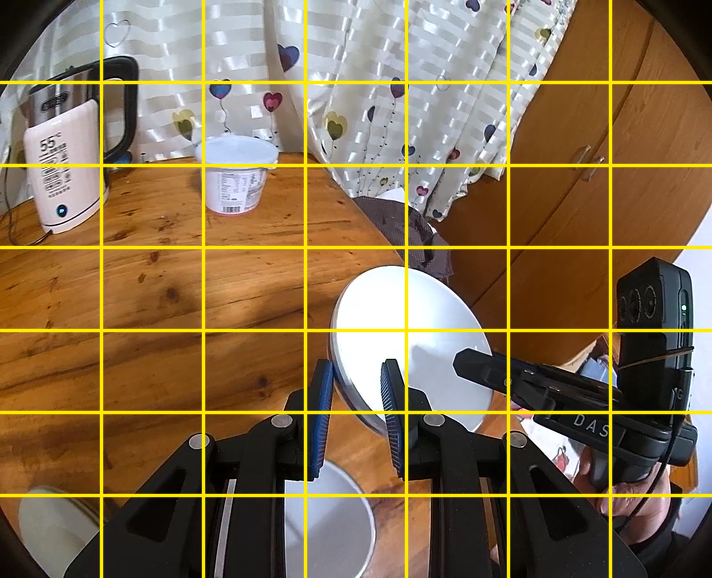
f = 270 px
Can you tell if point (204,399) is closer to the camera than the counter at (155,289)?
yes

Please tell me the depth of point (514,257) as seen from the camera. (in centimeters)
82.2 cm

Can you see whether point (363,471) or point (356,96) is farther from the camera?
point (356,96)

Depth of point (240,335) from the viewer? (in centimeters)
25.1 cm

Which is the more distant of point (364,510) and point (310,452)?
point (364,510)

